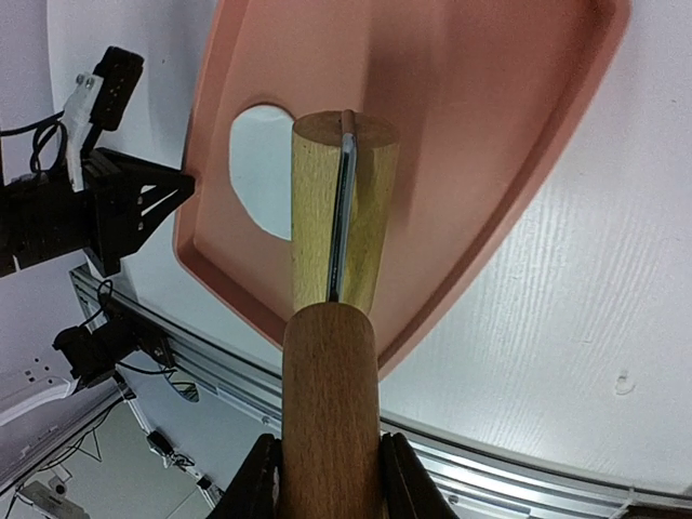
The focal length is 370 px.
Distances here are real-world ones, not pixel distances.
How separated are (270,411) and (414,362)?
21.6cm

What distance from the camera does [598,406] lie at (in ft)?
0.73

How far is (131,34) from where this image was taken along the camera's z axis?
0.30m

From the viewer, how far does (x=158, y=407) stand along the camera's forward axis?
0.67 meters

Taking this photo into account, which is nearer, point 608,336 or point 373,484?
point 373,484

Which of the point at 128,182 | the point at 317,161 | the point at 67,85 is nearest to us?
the point at 317,161

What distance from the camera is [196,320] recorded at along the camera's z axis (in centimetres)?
44.1

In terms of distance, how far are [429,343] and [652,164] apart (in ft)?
0.66

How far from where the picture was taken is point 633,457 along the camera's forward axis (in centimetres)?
21.9

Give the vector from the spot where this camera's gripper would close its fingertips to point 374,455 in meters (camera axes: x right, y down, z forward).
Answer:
(0.006, -0.008, -0.019)

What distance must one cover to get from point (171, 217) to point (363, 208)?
31.3 cm

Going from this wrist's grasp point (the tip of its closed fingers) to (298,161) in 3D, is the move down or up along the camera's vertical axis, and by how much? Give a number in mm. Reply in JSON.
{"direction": "up", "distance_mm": 86}

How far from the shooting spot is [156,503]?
1304mm

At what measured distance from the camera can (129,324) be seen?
0.53 metres

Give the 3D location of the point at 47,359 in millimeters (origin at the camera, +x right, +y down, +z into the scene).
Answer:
(-389, 132, 381)

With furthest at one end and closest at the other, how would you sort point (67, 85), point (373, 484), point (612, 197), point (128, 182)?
1. point (67, 85)
2. point (128, 182)
3. point (612, 197)
4. point (373, 484)

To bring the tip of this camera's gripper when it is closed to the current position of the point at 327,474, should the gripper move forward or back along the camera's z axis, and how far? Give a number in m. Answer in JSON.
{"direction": "back", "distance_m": 0.025}

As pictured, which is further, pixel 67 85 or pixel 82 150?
pixel 67 85

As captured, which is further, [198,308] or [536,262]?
[198,308]

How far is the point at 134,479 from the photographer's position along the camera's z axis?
1.21m

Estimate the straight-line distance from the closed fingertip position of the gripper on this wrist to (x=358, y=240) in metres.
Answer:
0.07

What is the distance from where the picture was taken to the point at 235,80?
0.25 meters

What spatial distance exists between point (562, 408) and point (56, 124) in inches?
16.88

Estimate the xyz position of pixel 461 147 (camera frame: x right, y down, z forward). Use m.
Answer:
(0.069, -0.064, 0.196)

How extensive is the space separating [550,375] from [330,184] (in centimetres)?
22.3

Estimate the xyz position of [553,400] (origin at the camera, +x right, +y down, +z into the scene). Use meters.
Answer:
(0.166, 0.108, 0.241)

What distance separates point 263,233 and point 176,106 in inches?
6.03
